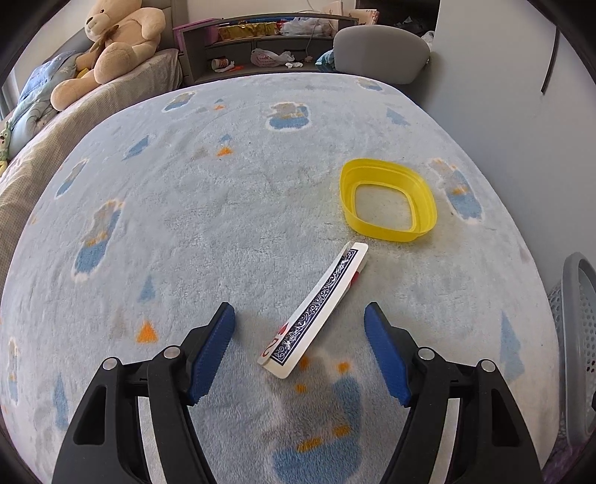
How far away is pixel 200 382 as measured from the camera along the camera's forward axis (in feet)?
0.224

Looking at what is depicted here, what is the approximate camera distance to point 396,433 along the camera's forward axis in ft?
0.279

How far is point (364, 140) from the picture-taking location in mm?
212

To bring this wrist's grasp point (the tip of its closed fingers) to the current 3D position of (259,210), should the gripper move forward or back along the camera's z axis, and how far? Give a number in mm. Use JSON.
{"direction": "forward", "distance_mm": 27}

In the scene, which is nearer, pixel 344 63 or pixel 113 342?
pixel 113 342

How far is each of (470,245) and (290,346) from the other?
0.512 feet

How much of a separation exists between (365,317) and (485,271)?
0.112 meters

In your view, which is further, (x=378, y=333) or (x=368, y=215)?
(x=368, y=215)

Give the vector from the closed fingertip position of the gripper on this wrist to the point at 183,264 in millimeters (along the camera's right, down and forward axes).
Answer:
(-75, -28, 4)

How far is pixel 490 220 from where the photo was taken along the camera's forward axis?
16.2 centimetres

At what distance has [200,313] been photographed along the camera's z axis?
119 mm

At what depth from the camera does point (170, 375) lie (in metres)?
0.061

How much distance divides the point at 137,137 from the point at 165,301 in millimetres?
269

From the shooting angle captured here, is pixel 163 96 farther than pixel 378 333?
Yes

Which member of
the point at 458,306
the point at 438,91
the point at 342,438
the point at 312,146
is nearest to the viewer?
the point at 342,438

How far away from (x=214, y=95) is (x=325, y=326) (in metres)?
0.380

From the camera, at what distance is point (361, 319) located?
0.392ft

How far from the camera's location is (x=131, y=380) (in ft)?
0.197

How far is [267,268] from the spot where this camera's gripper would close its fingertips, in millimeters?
33

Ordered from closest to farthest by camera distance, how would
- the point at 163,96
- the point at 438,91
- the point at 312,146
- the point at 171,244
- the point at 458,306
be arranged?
the point at 458,306
the point at 171,244
the point at 312,146
the point at 163,96
the point at 438,91

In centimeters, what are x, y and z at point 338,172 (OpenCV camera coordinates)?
(3.2, -6.8, 18.1)

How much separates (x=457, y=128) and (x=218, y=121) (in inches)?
28.07

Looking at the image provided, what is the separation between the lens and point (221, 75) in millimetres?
802

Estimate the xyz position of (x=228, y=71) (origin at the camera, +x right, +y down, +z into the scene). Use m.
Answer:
(-0.356, -0.910, 0.832)

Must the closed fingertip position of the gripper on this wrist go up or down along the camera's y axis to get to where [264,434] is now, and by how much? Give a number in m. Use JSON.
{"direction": "down", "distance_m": 0.054}

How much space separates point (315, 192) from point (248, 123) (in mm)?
140

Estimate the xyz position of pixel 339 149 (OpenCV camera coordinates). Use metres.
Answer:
(0.038, -0.100, 0.200)
